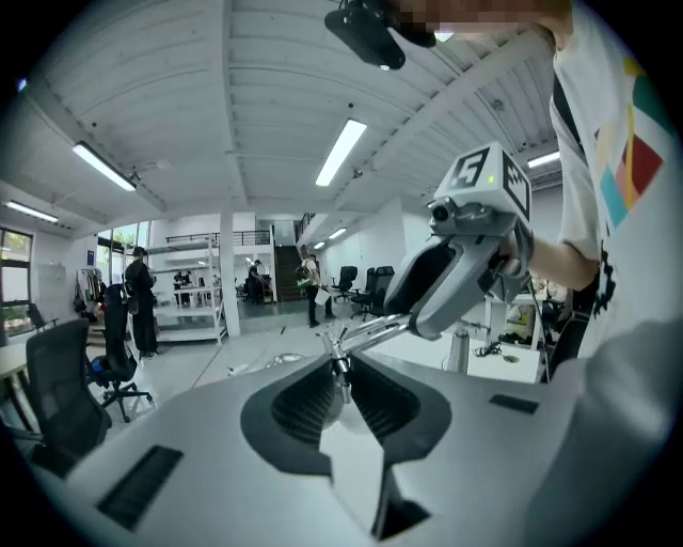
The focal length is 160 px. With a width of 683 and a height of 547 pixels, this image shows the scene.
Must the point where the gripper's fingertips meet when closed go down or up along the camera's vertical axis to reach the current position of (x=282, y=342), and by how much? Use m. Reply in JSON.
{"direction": "down", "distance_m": 1.174}

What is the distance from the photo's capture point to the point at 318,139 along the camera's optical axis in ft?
5.922

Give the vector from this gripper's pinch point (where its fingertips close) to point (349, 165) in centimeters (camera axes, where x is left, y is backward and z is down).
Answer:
(-11.6, -235.1, -192.1)

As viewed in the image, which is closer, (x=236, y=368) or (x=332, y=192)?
(x=236, y=368)

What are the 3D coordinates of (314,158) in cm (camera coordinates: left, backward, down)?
(43.0, -215.7, -177.4)

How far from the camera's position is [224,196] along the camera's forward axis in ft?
8.951

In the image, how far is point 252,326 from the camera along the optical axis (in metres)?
3.190

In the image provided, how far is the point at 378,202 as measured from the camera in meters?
4.032

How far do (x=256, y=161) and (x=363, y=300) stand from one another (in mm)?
3209

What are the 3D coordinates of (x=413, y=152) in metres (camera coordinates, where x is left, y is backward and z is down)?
(-1.150, -2.122, -1.969)

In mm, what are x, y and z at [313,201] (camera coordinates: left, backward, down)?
(697, -3653, -1745)

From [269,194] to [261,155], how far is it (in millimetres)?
1385

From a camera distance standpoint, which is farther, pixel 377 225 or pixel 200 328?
pixel 377 225

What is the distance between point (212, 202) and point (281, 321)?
2.998 metres

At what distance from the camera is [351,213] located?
4.039 m

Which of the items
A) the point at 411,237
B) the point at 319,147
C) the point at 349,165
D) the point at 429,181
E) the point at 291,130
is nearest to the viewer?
the point at 291,130

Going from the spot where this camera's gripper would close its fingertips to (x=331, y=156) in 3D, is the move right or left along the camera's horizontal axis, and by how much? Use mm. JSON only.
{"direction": "left", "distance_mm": 139}

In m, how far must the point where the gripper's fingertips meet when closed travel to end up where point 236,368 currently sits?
2.467

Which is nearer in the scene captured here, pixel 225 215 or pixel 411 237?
pixel 225 215

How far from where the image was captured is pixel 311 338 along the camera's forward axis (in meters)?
2.845

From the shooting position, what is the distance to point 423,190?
343.4 cm

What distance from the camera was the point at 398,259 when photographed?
12.749 feet

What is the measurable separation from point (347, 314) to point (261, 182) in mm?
3508

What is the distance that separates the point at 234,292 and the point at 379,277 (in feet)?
9.638

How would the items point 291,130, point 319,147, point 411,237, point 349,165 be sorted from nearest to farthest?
1. point 291,130
2. point 319,147
3. point 349,165
4. point 411,237

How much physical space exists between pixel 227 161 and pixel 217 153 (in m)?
0.291

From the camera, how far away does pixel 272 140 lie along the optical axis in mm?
1680
